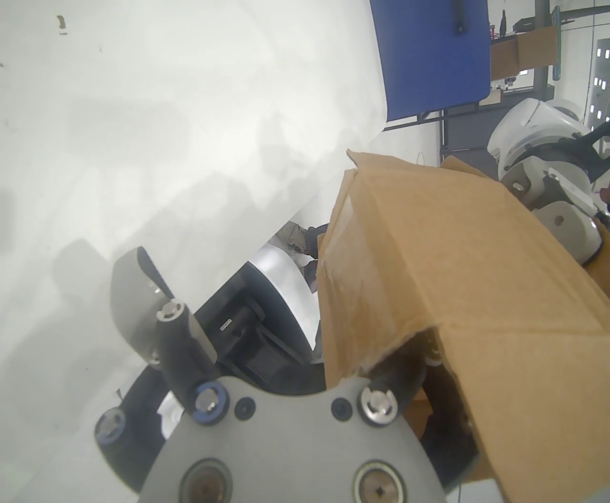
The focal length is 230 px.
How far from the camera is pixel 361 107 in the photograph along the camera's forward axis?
0.403 m

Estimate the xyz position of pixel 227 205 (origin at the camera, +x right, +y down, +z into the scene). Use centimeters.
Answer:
(-6.4, -4.3, 21.4)

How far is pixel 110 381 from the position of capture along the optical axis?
0.153m

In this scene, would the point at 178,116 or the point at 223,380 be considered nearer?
the point at 223,380

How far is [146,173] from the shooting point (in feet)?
0.523

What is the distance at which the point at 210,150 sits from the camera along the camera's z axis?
0.196 meters

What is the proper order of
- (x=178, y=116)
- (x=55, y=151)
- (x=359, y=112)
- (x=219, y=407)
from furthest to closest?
1. (x=359, y=112)
2. (x=178, y=116)
3. (x=55, y=151)
4. (x=219, y=407)

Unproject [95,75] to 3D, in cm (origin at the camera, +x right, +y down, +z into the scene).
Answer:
(-12.6, -11.0, 12.9)

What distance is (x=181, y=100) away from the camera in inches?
6.77

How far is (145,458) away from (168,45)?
0.242 m

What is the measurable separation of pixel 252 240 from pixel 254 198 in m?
0.044

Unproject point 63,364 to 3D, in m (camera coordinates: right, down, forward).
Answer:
(-0.146, 0.071, 0.131)

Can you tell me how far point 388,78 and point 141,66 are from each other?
0.528 m

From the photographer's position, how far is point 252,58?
217mm

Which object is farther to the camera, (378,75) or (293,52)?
(378,75)

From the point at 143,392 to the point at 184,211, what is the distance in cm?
14.0

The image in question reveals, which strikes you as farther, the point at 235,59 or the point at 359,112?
the point at 359,112

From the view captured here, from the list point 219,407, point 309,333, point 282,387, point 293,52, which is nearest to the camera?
point 219,407

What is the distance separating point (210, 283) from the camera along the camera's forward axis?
0.684ft

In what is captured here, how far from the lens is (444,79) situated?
1.532 feet

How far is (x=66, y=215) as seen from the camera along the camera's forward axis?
12.8 centimetres

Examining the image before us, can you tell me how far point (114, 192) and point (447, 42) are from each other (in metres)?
0.642

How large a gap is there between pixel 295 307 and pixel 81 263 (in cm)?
67.1
